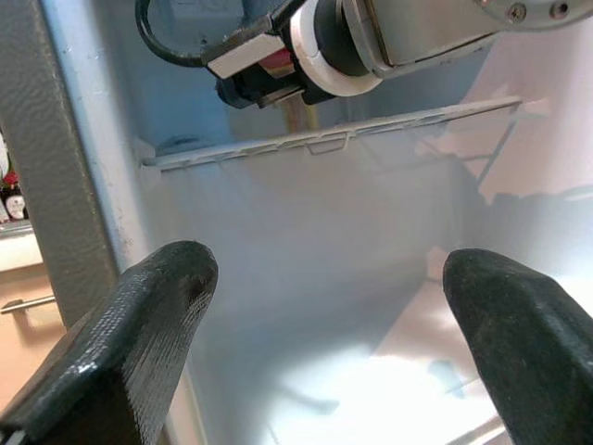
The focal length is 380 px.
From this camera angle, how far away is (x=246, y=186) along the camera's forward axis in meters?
0.362

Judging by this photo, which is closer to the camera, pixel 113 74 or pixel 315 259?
pixel 113 74

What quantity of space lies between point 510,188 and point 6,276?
2.059ft

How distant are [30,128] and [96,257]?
1.97 inches

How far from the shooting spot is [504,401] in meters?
0.075

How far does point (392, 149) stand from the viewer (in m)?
0.421

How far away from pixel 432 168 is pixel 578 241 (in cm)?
16.3

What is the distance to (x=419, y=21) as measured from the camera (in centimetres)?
15.7

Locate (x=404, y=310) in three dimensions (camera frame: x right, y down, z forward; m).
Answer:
(0.105, 0.088, 0.376)

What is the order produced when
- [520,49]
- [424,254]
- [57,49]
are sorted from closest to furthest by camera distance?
[57,49] → [520,49] → [424,254]

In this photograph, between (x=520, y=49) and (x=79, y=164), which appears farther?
(x=520, y=49)

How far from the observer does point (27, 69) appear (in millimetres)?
127

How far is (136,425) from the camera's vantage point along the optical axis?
64 mm

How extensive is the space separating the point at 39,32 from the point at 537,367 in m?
0.169

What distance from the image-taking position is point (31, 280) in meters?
0.511

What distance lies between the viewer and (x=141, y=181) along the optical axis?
0.537 feet

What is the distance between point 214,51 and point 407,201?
0.984 ft

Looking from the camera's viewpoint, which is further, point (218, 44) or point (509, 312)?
point (218, 44)

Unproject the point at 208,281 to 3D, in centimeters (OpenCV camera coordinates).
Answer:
(-2.4, 1.6, 9.9)

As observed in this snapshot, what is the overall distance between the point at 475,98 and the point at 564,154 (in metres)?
0.108

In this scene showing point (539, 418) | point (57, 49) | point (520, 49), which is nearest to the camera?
point (539, 418)

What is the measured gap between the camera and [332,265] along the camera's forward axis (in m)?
0.411

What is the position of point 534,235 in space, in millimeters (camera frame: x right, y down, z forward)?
(235, 14, 376)
